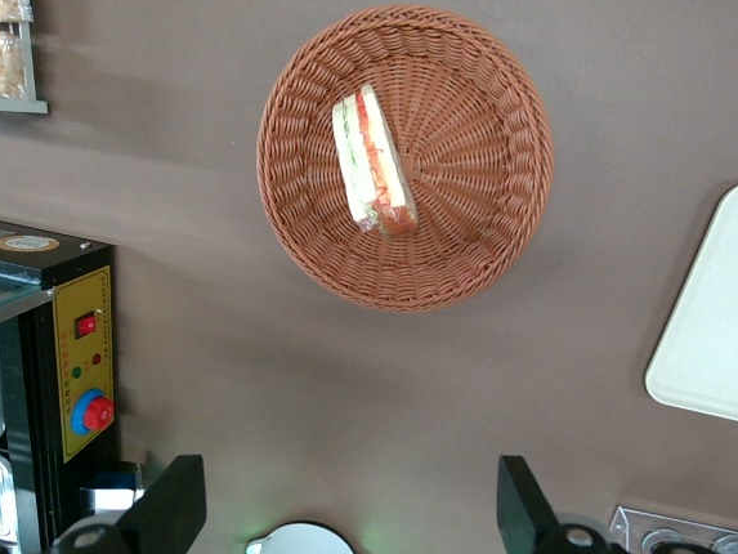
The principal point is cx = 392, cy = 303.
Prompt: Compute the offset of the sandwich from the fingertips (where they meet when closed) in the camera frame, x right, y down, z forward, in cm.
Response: (-0.4, -17.5, 28.5)

